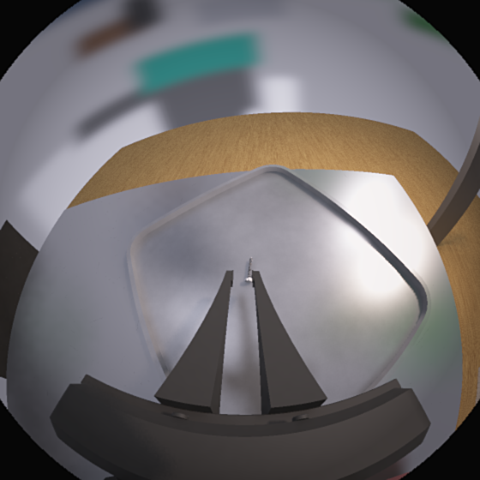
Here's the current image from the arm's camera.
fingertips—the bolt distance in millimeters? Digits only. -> 25
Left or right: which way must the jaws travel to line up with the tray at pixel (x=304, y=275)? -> right
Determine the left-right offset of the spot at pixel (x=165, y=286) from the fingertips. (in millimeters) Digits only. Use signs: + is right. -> -86
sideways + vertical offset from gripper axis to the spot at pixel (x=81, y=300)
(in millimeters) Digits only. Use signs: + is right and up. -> (-248, -74)
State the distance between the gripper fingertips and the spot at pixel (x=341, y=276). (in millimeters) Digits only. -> 101
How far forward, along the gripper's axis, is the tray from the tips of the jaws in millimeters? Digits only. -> 15
